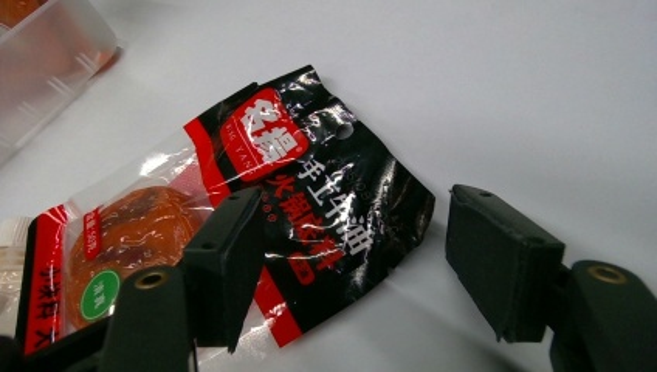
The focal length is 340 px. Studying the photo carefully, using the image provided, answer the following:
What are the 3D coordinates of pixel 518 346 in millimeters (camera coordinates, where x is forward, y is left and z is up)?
(88, -50, -42)

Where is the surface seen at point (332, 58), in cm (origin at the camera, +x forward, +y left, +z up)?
(18.0, -0.2, 6.8)

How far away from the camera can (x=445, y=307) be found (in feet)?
0.330

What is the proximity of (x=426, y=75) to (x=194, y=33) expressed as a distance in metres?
0.180

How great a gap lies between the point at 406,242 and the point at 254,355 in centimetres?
6.2

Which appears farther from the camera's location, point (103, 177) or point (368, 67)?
point (103, 177)

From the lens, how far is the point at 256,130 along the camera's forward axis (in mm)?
147

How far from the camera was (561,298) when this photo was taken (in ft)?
0.202

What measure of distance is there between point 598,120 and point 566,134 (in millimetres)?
12

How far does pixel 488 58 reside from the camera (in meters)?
0.146

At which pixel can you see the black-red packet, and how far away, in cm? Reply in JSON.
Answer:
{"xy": [326, 210], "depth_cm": 12.0}

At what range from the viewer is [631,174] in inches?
4.08

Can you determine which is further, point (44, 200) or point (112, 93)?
point (112, 93)

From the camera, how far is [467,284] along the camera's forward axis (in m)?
0.087

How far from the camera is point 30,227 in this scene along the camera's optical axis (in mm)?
155

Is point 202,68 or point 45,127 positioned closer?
point 202,68

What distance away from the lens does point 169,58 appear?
0.237 metres

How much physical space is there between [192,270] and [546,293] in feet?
0.222
